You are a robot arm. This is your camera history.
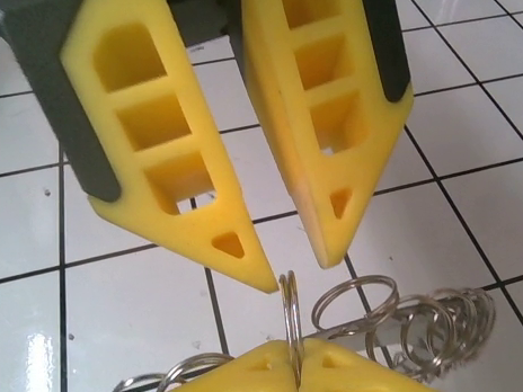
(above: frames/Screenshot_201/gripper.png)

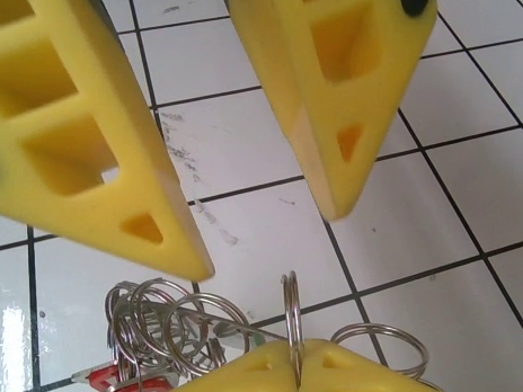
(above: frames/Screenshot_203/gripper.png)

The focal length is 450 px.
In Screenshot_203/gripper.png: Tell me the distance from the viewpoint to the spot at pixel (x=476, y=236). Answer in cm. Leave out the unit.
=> 32
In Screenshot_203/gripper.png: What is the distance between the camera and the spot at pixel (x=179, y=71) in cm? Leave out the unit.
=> 40
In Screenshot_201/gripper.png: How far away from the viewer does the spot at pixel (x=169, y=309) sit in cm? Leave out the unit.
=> 31
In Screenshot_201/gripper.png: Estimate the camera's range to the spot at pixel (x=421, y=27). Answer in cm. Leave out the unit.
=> 49
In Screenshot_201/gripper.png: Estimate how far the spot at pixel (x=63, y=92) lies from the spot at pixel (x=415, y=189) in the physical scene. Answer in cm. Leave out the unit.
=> 32
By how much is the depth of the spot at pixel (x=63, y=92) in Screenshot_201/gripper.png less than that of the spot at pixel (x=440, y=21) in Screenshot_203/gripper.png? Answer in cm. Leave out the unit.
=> 37
